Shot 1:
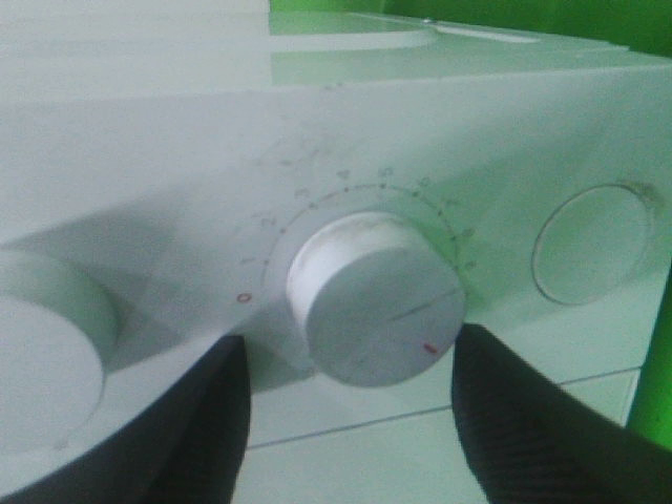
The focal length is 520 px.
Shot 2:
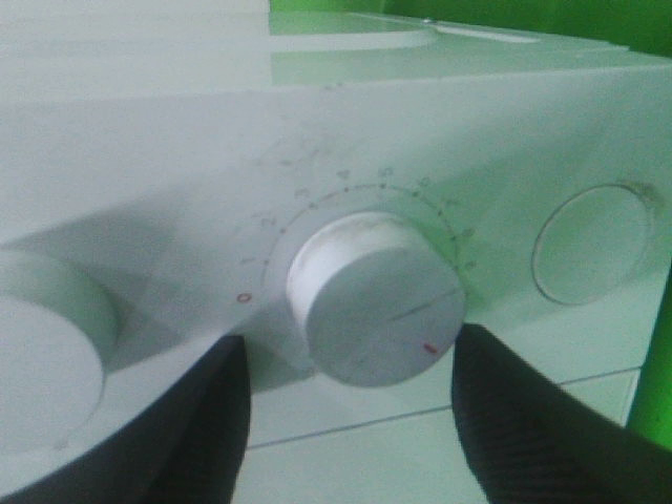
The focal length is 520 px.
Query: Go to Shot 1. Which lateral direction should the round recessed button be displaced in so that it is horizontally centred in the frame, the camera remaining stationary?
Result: left
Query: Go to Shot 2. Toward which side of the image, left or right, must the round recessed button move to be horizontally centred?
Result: left
